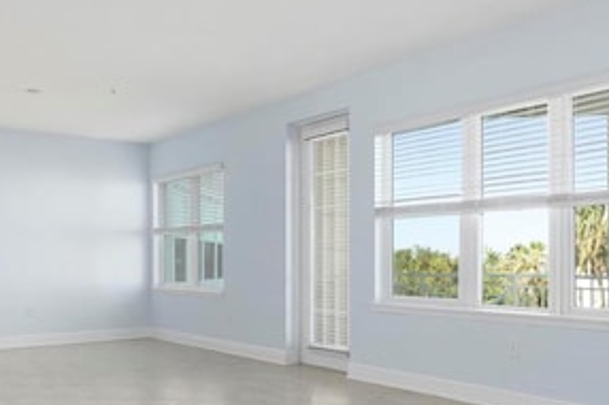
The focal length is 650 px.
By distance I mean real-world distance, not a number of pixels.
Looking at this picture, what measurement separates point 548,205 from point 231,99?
3670 mm

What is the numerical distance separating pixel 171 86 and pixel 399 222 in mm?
2611

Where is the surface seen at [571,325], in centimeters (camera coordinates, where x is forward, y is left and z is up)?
(433, -176, -82)

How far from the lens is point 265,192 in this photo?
729cm

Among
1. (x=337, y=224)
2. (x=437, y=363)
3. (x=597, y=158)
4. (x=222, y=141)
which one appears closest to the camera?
(x=597, y=158)

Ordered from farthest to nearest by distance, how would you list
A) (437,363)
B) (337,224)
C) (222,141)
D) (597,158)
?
(222,141), (337,224), (437,363), (597,158)

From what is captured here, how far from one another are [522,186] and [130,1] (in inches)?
117

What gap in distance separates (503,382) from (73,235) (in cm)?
625

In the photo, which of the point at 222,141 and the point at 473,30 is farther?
the point at 222,141

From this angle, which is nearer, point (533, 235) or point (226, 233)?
point (533, 235)

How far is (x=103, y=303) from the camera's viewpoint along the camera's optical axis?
8.96 meters

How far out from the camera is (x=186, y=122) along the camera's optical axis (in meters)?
8.18

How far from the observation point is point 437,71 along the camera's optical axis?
5406 mm

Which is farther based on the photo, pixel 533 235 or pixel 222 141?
pixel 222 141

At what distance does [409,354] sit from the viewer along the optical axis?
17.8 ft

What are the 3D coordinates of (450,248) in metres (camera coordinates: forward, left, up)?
(5.29, -1.17, -0.38)

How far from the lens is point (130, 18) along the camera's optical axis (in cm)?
464

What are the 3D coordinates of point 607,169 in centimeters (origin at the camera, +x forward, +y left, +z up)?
(430, -194, 20)

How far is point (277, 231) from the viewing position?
7059 millimetres

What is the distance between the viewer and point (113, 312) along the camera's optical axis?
29.7ft

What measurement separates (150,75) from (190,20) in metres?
1.53

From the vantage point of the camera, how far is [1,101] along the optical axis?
6.98 metres

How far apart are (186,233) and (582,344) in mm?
5745
